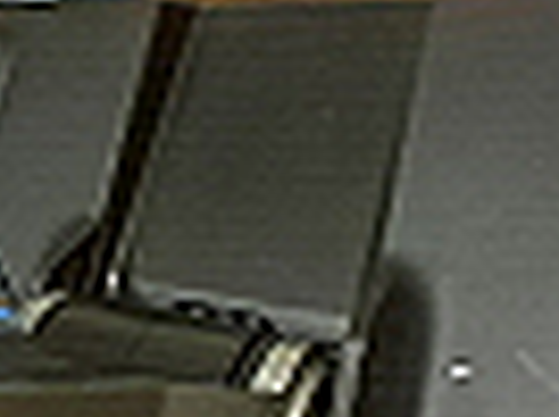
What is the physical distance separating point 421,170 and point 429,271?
0.059 metres

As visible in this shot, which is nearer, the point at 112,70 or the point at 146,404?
the point at 146,404

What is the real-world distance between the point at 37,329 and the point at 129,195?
16.3 cm

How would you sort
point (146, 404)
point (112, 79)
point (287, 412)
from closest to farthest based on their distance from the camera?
point (146, 404) < point (287, 412) < point (112, 79)

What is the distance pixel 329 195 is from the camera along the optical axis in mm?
508

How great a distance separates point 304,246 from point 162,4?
214 mm

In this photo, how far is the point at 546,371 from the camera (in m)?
0.414

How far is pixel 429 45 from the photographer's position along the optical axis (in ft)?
1.574

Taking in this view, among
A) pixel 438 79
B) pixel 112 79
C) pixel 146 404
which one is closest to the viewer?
pixel 146 404

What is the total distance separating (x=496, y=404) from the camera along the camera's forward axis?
0.412 m

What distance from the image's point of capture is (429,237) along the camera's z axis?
1.456 feet

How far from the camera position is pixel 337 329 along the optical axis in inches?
18.52

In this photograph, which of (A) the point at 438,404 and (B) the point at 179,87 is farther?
(B) the point at 179,87

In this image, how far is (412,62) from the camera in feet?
1.723

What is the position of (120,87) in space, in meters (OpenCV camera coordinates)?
(-0.115, -0.089, 0.547)

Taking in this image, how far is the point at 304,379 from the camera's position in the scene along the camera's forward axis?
1.206 ft

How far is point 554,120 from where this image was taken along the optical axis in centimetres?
44.8

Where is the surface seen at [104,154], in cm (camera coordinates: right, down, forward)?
(-12.5, -3.9, 53.3)

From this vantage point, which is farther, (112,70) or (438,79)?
(112,70)

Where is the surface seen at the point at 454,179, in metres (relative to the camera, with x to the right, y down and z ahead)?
(0.095, -0.015, 0.451)

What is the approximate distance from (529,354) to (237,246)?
192 millimetres

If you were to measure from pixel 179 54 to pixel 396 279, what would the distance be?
25.3 centimetres

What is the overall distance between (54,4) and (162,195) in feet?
0.606
